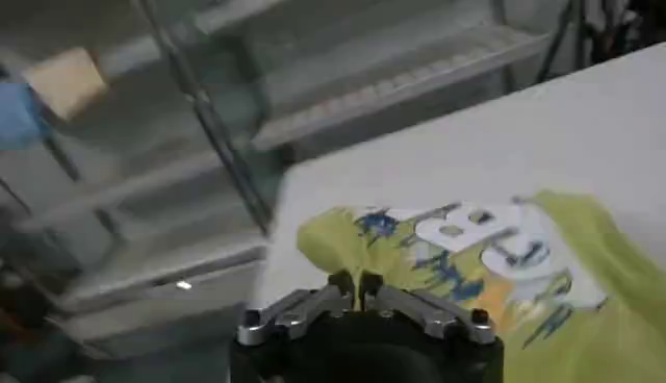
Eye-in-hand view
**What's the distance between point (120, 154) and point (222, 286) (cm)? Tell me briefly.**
The real-world distance between point (120, 154) and point (222, 286) is approximately 72.4 centimeters.

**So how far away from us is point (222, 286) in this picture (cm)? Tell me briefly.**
The z-distance from the camera to point (222, 286) is 133.2 centimeters.

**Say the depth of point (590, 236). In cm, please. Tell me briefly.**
Point (590, 236) has a depth from the camera of 28.2 centimeters.

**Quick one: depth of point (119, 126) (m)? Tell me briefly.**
The z-distance from the camera to point (119, 126) is 1.397 meters.

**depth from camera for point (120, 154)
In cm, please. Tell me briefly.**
Point (120, 154) lies at roughly 145.6 centimeters from the camera.

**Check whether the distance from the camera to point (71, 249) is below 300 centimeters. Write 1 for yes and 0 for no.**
1

